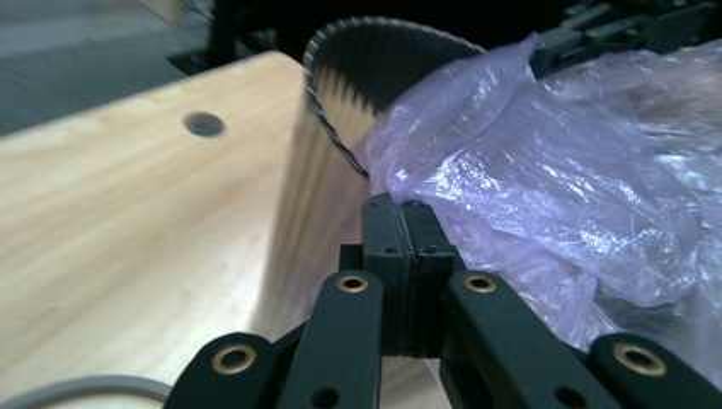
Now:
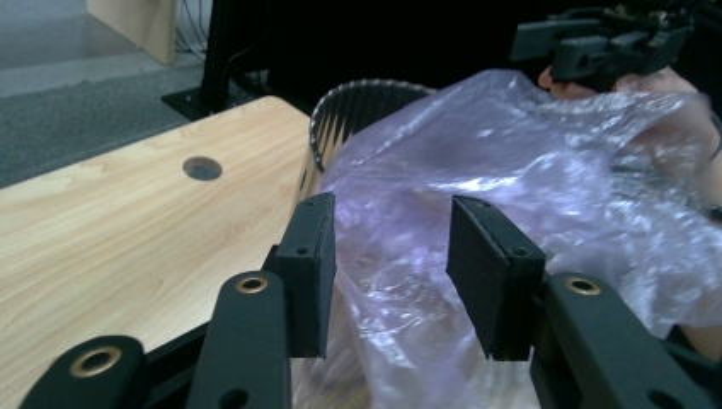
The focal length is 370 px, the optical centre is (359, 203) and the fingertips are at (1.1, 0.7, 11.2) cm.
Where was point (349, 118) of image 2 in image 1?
[348, 64]
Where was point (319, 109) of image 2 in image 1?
[312, 54]
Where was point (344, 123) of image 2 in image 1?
[343, 70]
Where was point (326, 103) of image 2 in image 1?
[319, 47]
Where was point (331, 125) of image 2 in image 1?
[328, 72]
